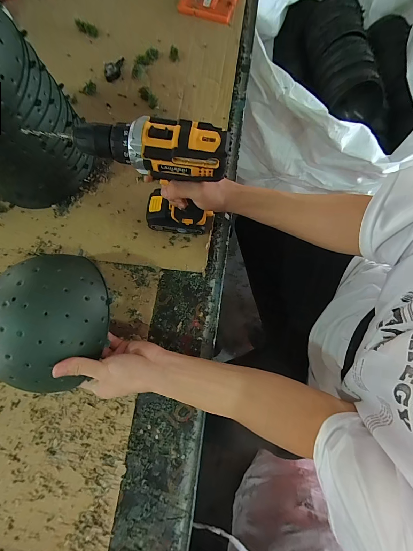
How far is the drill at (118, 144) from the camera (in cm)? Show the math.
Endpoints: (20, 130), (227, 156)
Actual size ~ 31.3 cm
Apparent size = sqrt((227 - 20)**2 + (156 - 130)**2) = 209 px
Focal length ~ 260 px
Depth = focal length * actual size / apparent size = 260 * 31.3 / 209 = 38.9 cm
